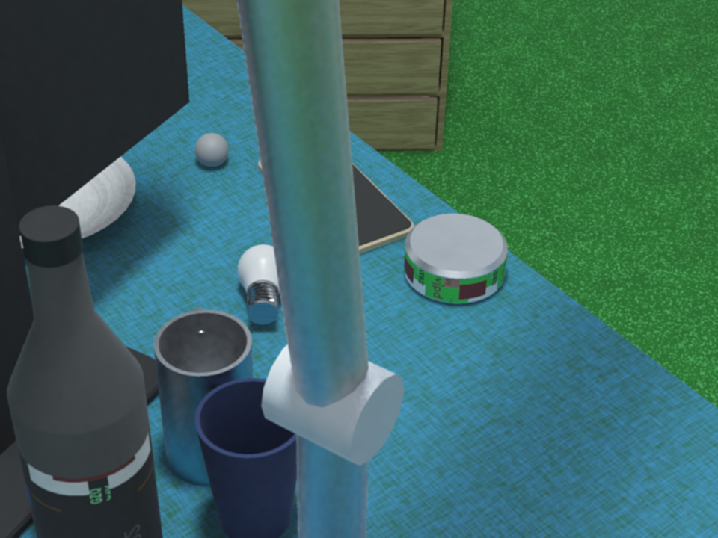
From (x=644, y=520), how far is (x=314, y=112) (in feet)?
1.587

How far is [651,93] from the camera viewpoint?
272.4 cm

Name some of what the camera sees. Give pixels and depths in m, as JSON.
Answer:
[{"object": "bulb", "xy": [260, 284], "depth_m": 1.055}, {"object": "mug", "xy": [185, 391], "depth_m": 0.876}]

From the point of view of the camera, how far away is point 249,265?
106.9 centimetres

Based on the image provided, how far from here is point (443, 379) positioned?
102.2cm

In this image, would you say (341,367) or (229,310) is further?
(229,310)

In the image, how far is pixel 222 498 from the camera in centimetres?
86.8

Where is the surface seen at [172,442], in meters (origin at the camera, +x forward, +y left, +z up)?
(0.920, 0.129, -0.121)

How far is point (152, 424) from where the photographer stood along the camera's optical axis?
980 millimetres

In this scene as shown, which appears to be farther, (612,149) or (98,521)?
(612,149)

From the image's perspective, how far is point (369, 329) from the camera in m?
1.065

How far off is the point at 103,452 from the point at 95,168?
0.983ft

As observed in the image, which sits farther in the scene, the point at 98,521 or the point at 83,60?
the point at 83,60

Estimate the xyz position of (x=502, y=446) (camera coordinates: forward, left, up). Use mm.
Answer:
(969, -105, -130)

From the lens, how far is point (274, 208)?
60.7 centimetres

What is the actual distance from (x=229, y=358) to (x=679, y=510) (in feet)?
1.089

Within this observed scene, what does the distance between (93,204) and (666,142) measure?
5.400 feet

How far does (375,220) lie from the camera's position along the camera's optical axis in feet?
3.813
